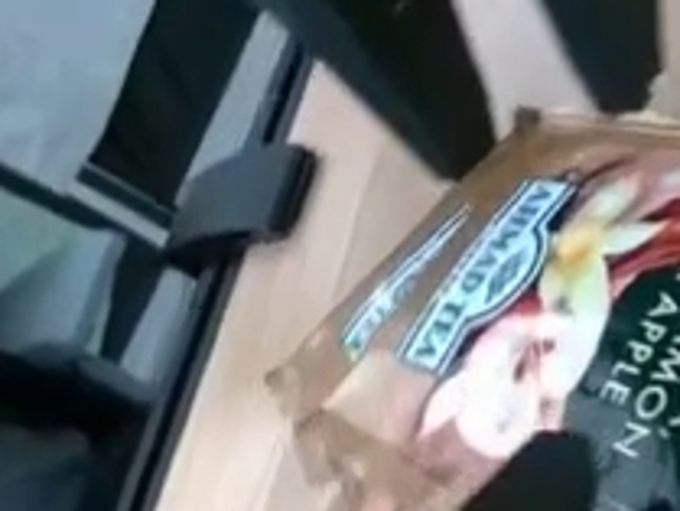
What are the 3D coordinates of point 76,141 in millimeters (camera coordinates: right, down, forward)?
(-427, -191, 1923)

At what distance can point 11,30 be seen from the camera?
189.2 cm

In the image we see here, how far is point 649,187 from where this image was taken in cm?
13.3

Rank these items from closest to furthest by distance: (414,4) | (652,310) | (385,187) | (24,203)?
(652,310)
(414,4)
(385,187)
(24,203)

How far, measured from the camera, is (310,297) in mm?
249

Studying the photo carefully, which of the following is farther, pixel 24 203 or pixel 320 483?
pixel 24 203

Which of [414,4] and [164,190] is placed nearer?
[414,4]

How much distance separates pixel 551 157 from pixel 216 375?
0.428 feet

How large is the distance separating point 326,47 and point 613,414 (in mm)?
93

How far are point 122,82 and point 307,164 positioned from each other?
1745 millimetres

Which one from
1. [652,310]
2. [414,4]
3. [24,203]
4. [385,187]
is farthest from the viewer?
[24,203]

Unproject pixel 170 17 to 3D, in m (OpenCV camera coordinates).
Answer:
(-0.291, -0.429, 2.029)

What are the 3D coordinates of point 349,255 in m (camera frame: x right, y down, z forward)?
(0.003, 0.000, 0.244)

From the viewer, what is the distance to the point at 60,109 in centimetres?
191.9

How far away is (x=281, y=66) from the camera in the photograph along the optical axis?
0.31 m

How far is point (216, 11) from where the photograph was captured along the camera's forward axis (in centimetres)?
208.1

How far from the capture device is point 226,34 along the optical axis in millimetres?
2083

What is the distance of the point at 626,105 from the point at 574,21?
15 mm

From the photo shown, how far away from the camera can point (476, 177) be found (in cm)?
17.3

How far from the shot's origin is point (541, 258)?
137 millimetres

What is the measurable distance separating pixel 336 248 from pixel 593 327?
131 mm

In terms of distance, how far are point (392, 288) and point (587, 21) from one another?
5.0cm

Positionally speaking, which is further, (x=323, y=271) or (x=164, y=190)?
(x=164, y=190)
